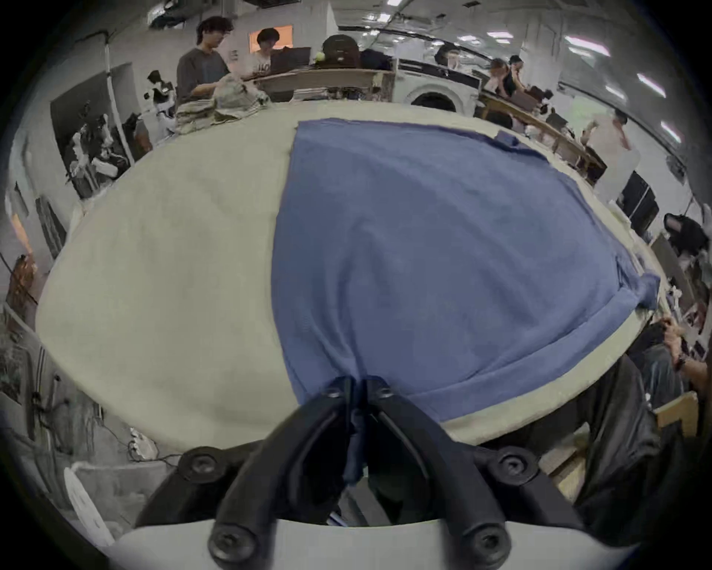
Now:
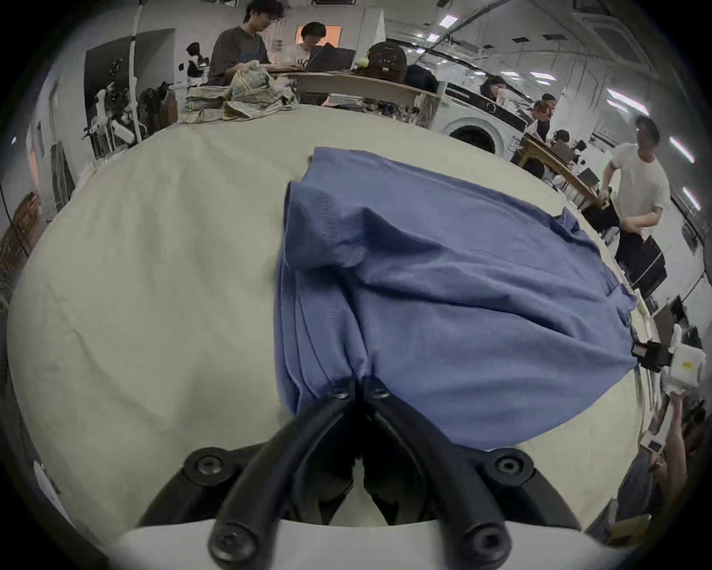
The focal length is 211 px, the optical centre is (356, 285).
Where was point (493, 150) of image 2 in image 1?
[454, 110]
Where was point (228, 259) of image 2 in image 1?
[261, 170]
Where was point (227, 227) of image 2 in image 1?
[255, 162]
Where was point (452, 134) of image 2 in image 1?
[413, 103]
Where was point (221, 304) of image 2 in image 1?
[262, 183]
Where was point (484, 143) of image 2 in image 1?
[446, 105]
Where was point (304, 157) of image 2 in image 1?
[291, 129]
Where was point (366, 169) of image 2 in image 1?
[334, 127]
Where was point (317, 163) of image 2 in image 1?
[301, 129]
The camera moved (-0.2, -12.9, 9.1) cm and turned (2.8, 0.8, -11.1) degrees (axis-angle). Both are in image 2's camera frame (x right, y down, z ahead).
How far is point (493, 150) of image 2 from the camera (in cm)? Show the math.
In image 1: (454, 110)
Lens distortion: too large to triangulate
Depth ≈ 98.1 cm
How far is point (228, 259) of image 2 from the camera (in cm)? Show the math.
In image 1: (261, 170)
Lens distortion: too large to triangulate
Depth ≈ 12.8 cm
